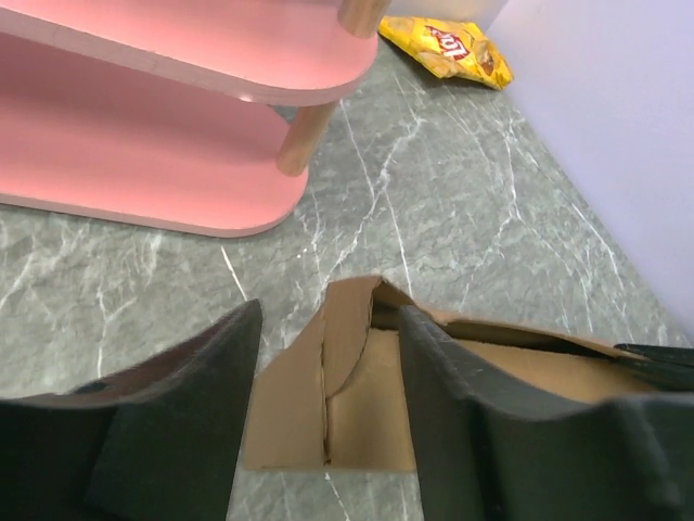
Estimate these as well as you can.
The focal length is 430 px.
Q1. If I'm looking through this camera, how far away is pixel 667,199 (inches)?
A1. 25.4 in

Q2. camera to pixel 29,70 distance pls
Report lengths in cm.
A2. 37.3 cm

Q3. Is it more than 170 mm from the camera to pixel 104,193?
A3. yes

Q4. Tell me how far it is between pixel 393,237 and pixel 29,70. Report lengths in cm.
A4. 38.3 cm

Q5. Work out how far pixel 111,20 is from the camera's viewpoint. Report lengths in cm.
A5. 21.8 cm

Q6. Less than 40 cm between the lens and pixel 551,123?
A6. no

